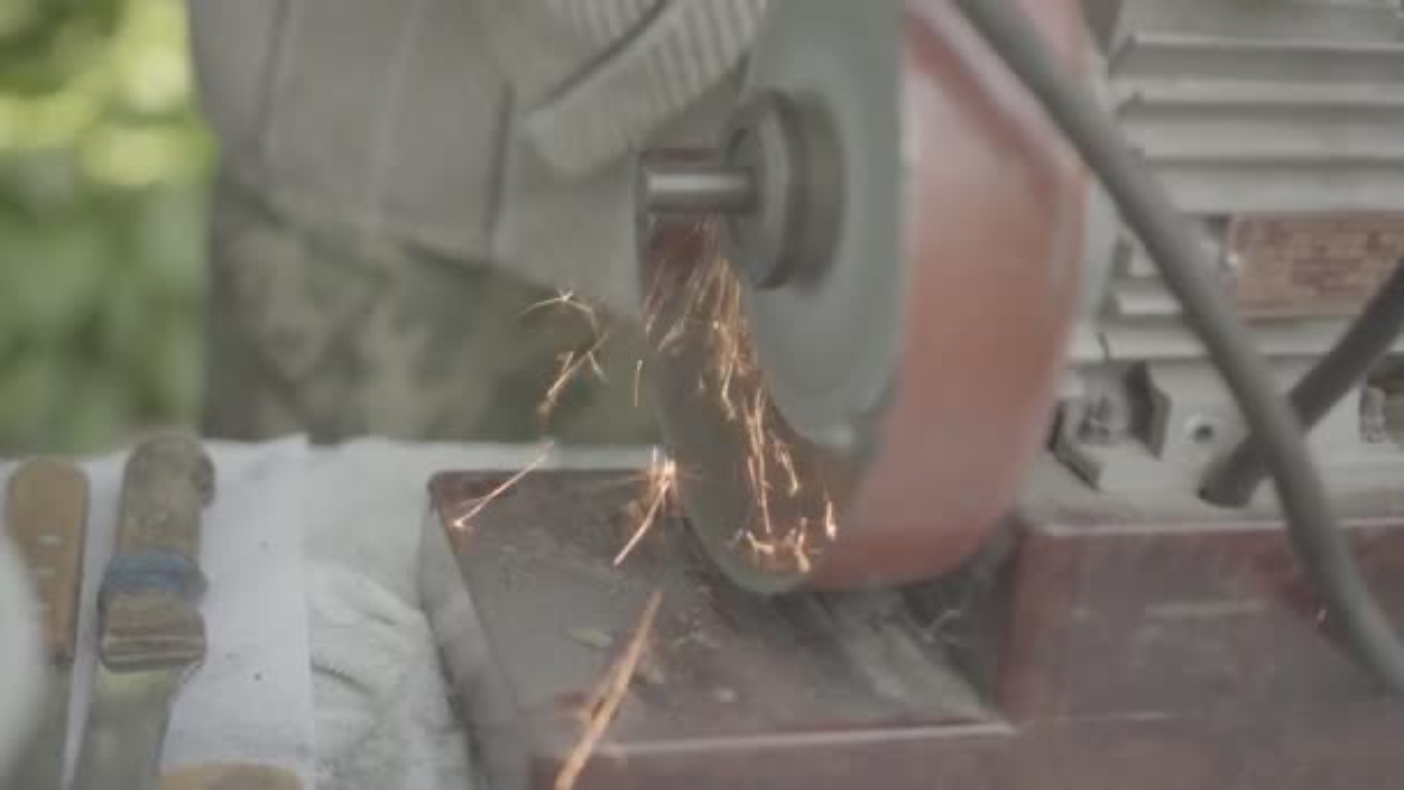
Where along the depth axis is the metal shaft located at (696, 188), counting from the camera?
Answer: I'd estimate 79.3 cm.
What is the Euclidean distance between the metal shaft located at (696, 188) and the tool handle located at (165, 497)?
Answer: It's about 27.8 cm.
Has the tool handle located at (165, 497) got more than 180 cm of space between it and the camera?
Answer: no
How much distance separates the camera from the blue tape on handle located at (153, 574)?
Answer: The camera is 91.0 cm from the blue tape on handle located at (153, 574).
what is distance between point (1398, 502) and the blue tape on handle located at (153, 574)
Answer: They're about 42.3 cm apart.
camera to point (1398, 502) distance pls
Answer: 86.0 cm from the camera.
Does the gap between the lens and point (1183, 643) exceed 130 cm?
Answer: no
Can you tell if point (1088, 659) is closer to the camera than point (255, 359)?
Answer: yes
